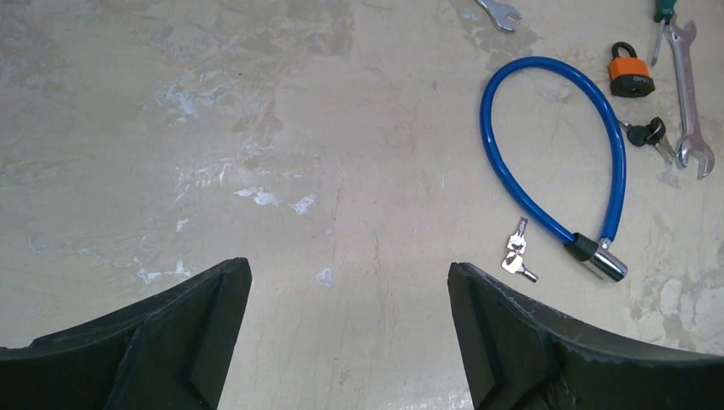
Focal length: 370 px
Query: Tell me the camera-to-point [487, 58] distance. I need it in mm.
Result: 417
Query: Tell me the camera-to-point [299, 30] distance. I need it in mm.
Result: 380
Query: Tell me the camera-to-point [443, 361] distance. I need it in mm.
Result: 334
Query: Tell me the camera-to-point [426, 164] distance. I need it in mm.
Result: 374
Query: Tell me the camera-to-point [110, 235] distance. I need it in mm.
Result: 305
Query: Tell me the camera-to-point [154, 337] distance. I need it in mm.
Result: 81
